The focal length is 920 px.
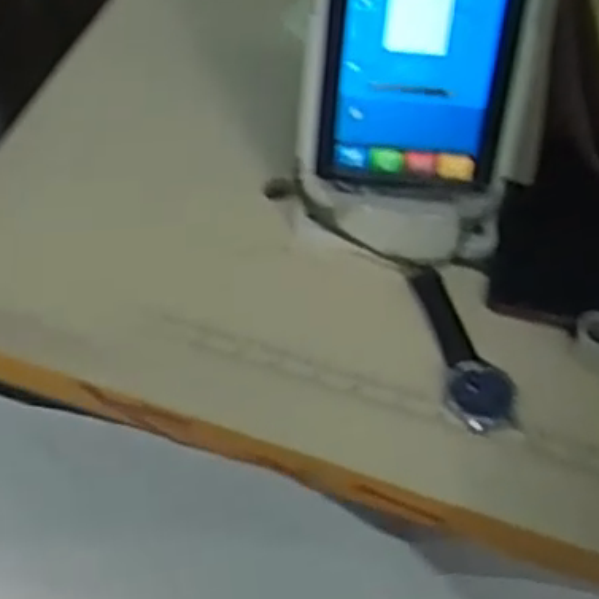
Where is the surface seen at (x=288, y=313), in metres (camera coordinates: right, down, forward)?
(-0.008, 0.009, 0.618)

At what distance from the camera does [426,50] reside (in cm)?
53.7

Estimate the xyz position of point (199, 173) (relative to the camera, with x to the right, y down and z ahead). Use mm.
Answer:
(-71, -89, 647)

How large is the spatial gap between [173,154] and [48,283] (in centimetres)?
12.7

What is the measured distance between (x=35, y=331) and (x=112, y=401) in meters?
0.106

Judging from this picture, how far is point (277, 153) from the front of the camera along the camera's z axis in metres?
0.637

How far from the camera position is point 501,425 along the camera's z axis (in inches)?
21.41

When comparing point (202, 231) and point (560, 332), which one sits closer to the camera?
point (560, 332)

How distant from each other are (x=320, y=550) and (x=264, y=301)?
0.210 meters

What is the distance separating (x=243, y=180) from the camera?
640 millimetres

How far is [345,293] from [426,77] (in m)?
0.146

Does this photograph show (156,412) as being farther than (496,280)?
No

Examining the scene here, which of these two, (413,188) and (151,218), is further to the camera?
(151,218)

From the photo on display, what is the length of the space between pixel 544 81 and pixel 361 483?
0.266 metres

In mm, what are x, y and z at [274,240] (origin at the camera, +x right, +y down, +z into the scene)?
(-17, -40, 627)

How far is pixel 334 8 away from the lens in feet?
1.714

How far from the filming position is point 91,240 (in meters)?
0.646

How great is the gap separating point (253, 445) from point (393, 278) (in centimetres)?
13.8

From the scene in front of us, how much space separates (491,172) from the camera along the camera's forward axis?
57.3 centimetres

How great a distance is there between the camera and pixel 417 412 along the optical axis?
54.7cm

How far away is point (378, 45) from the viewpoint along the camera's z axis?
53.8 cm
